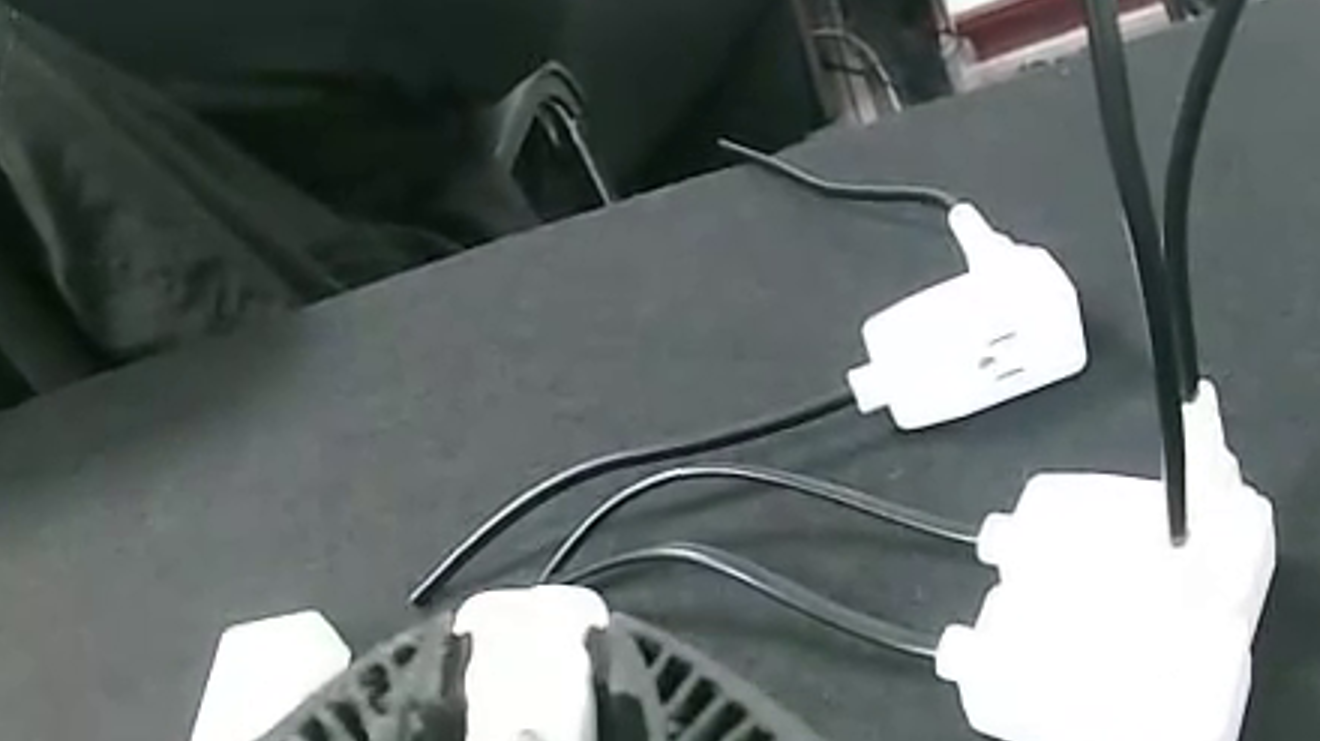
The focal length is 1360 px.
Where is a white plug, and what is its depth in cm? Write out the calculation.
Pixel: (1102, 658)
Edges: (983, 537), (1263, 602)
Size in pixels = √((1263 − 983)² + (602 − 537)²) = 287 px
Actual size ≈ 5.4 cm
Depth = focal length × actual size / size in pixels = 1360 × 5.4 / 287 = 25.6 cm
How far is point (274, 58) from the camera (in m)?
0.495
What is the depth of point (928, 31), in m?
1.173
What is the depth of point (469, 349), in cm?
41.9
